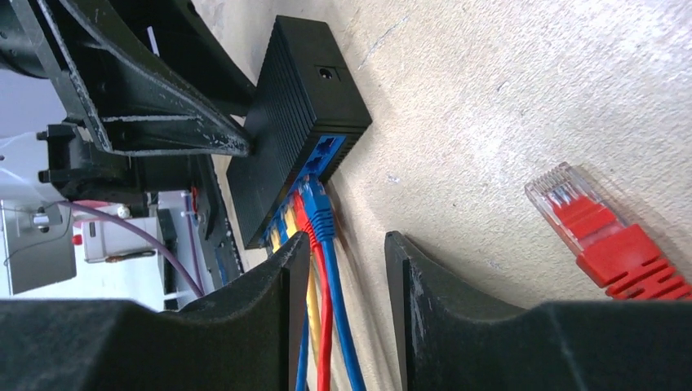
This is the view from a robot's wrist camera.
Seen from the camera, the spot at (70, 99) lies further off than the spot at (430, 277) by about 95mm.
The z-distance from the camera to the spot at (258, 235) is 234mm.
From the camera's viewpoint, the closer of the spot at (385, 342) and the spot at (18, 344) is the spot at (18, 344).
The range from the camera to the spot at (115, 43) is 166mm.
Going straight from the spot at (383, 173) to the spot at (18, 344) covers 135mm.
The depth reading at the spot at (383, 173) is 156mm.
